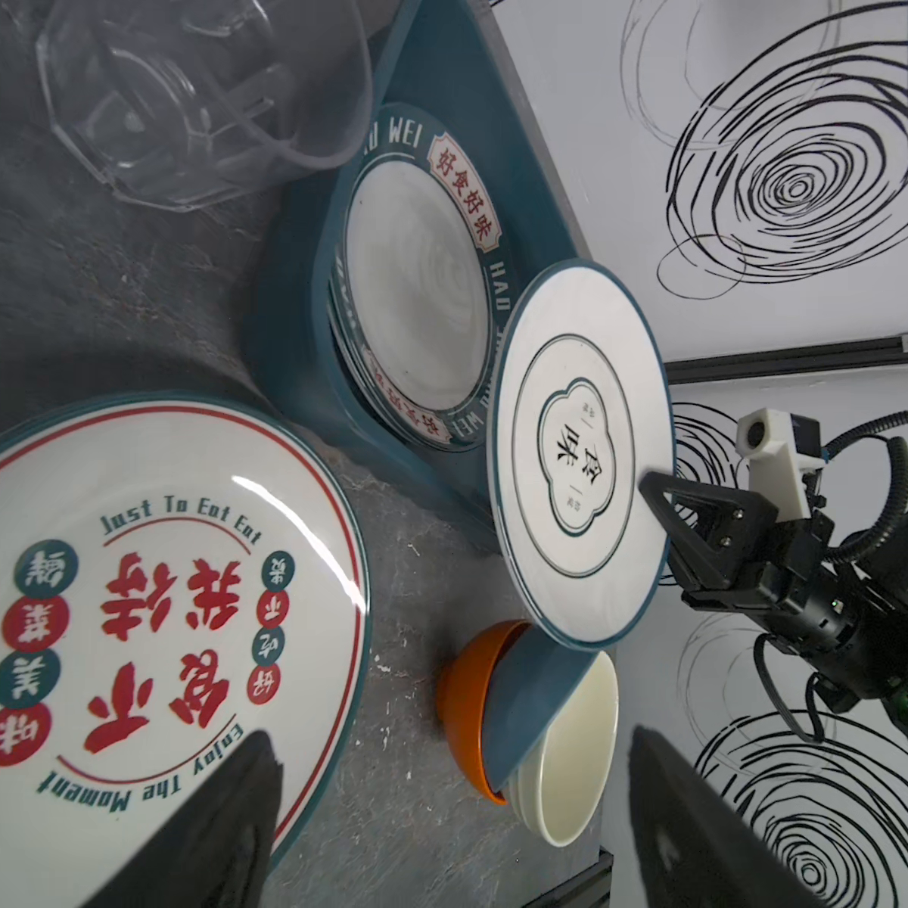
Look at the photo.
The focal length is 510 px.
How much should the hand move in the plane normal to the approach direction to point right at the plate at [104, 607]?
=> Left 129 millimeters, then down 42 millimeters
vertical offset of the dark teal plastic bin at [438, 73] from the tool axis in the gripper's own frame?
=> Up 147 millimeters
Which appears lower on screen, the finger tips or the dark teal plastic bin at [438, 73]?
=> The finger tips
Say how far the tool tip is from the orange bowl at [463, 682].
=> 262 millimeters
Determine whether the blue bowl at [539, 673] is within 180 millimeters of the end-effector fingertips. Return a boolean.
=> False
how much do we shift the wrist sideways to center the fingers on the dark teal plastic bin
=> Left 6 millimeters
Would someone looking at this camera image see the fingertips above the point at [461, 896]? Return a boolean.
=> True
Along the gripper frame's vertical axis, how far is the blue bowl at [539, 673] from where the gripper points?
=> Down 162 millimeters
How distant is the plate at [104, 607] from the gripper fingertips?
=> 161 millimeters
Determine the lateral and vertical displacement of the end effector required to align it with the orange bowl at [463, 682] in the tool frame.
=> Right 8 millimeters, then down 189 millimeters
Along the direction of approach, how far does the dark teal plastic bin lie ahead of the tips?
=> 311 millimeters
